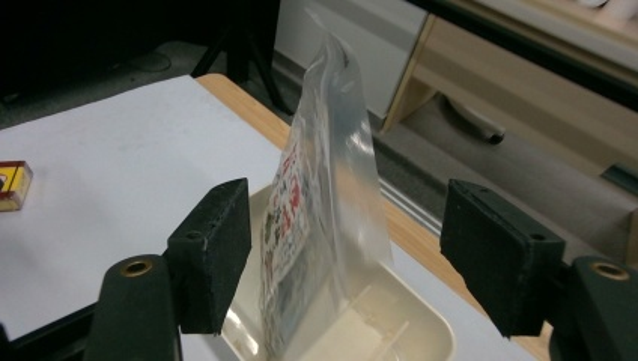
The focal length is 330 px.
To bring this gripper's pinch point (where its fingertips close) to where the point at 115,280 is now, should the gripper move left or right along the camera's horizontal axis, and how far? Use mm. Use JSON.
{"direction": "left", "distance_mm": 47}

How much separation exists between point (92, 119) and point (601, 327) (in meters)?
0.594

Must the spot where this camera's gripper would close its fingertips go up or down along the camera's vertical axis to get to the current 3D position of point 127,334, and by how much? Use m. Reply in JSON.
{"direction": "down", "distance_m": 0.017}

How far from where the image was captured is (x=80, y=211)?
1.271 ft

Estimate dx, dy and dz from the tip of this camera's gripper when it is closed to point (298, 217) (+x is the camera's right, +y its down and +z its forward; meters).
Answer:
(-0.021, 0.017, 0.096)

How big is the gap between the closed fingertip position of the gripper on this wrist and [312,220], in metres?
0.074

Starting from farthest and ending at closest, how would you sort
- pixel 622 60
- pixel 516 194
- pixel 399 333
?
1. pixel 516 194
2. pixel 622 60
3. pixel 399 333

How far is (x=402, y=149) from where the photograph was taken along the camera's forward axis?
1538mm

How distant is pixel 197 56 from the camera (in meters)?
1.764

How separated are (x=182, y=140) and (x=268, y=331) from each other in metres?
0.338

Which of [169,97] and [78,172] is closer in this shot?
[78,172]

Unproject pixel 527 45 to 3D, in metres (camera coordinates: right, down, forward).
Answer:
(0.506, -0.325, 0.785)

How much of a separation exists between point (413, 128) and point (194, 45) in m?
1.280

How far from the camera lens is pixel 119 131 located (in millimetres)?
483

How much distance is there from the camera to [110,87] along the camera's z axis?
1.520 meters

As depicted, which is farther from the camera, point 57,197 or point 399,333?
point 57,197

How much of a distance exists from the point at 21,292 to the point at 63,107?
1.406m

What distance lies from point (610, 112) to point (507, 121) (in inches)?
11.43

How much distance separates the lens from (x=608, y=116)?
1.013 metres

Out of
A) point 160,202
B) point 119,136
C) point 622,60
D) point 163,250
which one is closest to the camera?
point 163,250

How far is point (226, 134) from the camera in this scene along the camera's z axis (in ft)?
1.706

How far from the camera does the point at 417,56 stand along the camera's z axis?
1.321 metres

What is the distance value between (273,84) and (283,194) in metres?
1.372

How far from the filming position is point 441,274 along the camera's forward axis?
442mm

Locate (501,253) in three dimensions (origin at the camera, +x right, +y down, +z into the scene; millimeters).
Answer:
(42, 17, 74)

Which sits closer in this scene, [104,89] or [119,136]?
[119,136]

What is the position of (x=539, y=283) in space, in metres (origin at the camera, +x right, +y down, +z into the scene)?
(0.047, 0.022, 0.069)
